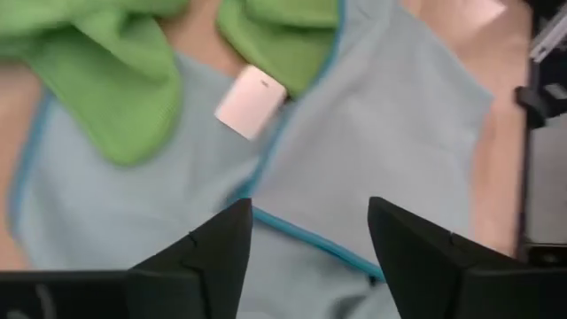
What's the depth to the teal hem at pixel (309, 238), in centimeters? 19.8
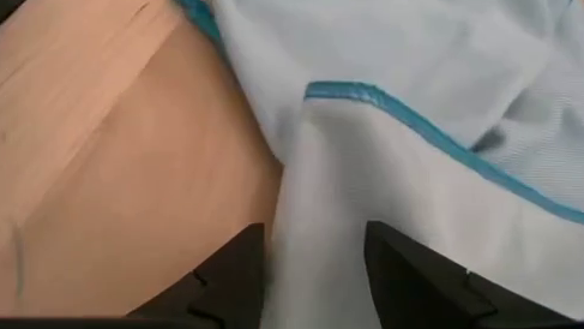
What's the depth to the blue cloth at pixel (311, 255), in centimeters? 11.0
